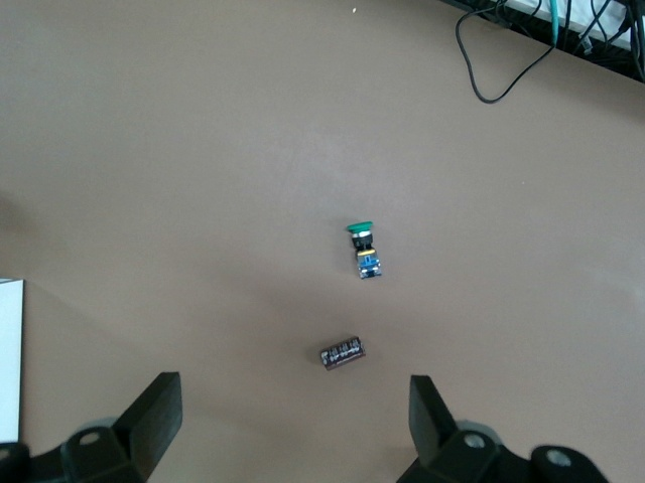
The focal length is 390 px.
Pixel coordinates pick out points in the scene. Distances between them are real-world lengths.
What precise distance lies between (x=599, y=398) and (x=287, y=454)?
48.9 centimetres

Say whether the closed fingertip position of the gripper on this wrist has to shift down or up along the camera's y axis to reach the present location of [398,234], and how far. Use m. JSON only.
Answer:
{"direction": "up", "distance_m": 0.072}

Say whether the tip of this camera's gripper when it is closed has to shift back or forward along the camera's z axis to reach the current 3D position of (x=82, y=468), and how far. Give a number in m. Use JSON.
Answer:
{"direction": "back", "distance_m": 0.069}

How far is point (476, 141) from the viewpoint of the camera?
22.56 inches

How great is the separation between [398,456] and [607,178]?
0.53 metres

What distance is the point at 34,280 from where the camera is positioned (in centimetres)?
59.0

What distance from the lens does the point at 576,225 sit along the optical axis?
0.58 meters

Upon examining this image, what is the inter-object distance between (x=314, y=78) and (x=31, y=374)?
0.63 meters

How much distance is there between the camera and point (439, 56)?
566mm

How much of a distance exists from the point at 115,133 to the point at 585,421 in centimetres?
83.9

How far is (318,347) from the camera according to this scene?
594 mm

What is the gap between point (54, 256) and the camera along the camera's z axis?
1.926 feet

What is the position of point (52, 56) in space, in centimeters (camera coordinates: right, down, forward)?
(-40.0, -27.5, 56.9)

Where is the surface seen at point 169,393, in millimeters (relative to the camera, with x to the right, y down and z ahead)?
(-56, 54, 139)

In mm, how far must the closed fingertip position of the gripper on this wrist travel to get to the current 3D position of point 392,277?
438

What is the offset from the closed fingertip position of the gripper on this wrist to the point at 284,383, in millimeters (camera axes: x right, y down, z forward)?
(-51, 157, 434)

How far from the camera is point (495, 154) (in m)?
0.57

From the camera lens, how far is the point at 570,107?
569mm

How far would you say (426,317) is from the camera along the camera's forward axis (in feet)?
1.94

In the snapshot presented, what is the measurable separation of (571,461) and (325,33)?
0.59m

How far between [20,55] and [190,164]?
29.5 cm

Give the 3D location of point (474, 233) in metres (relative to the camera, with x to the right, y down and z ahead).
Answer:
(0.223, -0.014, 0.582)
